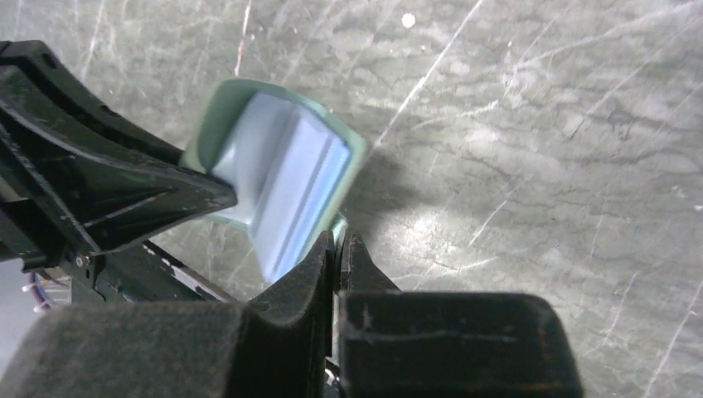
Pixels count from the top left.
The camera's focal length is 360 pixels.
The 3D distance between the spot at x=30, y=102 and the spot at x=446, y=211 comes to 20 centimeters.
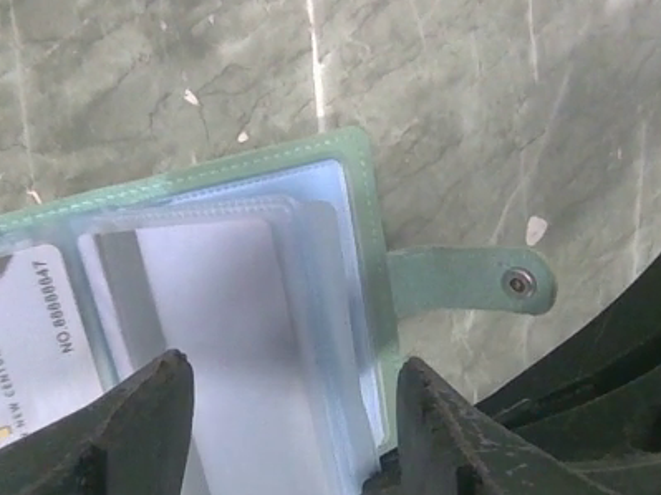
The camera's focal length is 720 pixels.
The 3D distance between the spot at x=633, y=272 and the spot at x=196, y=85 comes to 18 centimeters.
